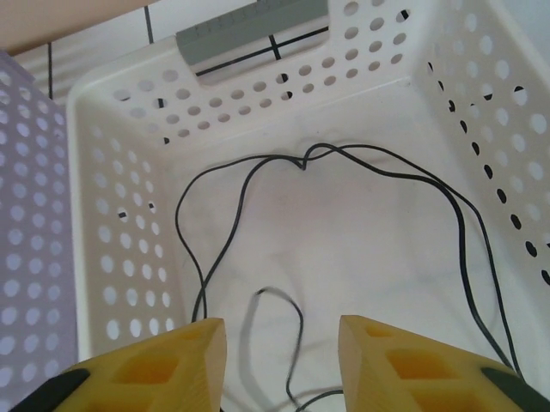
Tell me if pixel <352, 127> is farther away than pixel <363, 377>.
yep

I need to know which of pixel <80, 148> and pixel <252, 345> is farther from the camera.
pixel <252, 345>

What's the camera's distance to pixel <413, 177>?
roughly 209 millimetres

Can you measure pixel <363, 377> to pixel <413, 177>?
roughly 165 millimetres

What depth does the camera see pixel <384, 188> at?
roughly 210 millimetres

Distance between pixel <80, 148> and pixel <352, 127> please
roughly 161 millimetres

